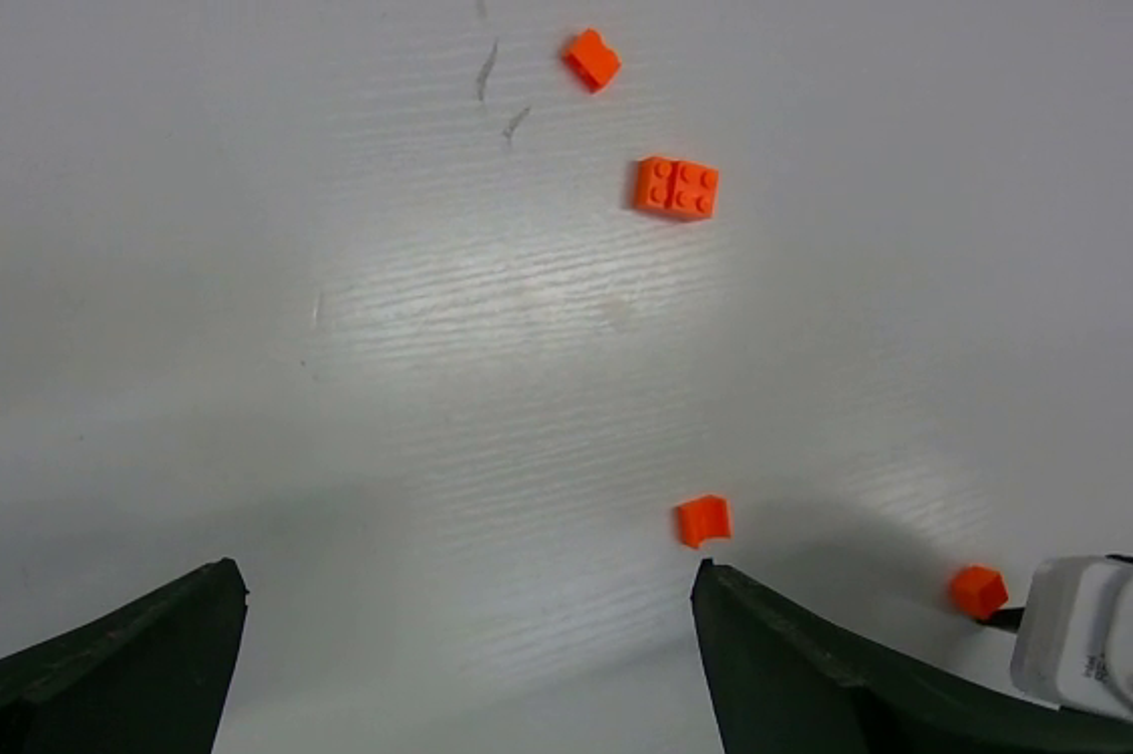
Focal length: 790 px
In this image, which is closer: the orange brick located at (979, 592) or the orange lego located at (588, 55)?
The orange lego.
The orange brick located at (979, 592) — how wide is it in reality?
2.4 centimetres.
